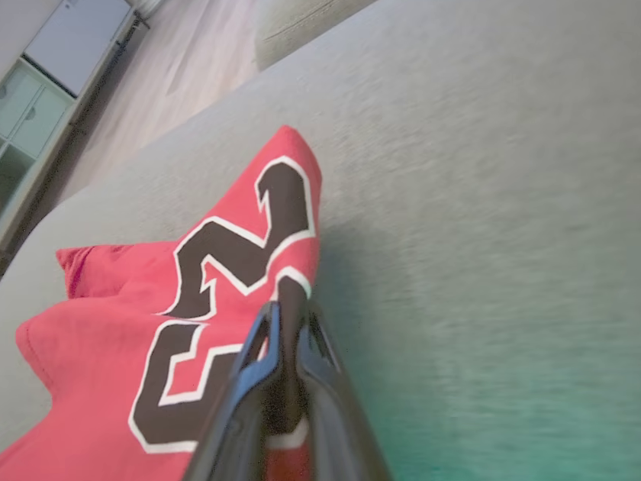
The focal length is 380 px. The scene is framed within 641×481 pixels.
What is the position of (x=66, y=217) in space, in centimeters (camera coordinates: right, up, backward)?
(-29.6, 2.8, -41.4)

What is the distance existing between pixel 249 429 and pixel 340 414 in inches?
0.63

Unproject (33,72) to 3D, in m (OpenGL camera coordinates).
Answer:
(-1.480, 0.876, -1.862)

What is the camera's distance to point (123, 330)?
0.16 m

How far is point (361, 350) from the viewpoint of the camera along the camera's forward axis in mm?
126

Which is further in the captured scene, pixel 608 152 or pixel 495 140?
pixel 495 140

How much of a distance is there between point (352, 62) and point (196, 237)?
0.467ft

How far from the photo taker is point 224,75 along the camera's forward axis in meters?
1.41

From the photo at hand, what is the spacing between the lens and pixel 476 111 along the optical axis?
0.506ft

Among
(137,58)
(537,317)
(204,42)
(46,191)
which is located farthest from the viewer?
(137,58)

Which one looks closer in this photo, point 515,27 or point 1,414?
point 515,27

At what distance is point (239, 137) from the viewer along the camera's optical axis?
25.4 centimetres

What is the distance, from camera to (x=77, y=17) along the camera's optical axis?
7.072 ft

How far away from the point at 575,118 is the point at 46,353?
26.5 centimetres

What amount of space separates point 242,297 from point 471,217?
0.08 metres

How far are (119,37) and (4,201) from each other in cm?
132.8

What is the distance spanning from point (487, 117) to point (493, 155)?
0.76 inches

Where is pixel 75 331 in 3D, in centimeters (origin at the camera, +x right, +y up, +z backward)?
(-12.8, -4.7, -18.1)

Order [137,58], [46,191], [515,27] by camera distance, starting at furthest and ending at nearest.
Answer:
1. [137,58]
2. [46,191]
3. [515,27]

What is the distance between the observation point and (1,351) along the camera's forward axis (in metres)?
0.33

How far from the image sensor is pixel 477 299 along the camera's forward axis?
116mm

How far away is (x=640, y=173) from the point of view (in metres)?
0.11

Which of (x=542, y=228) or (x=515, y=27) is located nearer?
(x=542, y=228)
